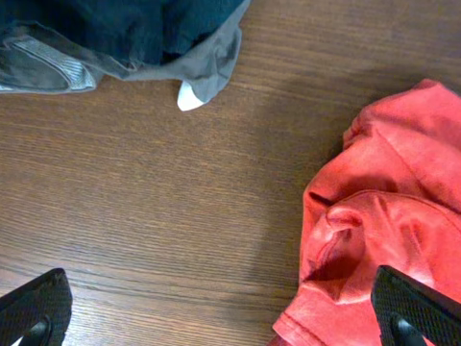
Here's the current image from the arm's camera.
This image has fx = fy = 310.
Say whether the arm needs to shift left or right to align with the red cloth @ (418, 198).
right
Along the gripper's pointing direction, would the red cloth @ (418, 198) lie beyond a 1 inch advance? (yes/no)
yes
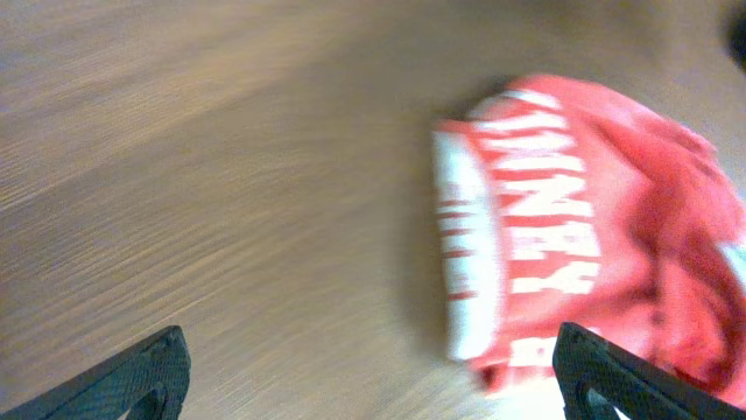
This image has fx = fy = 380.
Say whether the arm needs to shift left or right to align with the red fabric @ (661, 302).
right
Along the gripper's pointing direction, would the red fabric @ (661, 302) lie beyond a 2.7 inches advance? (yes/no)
yes
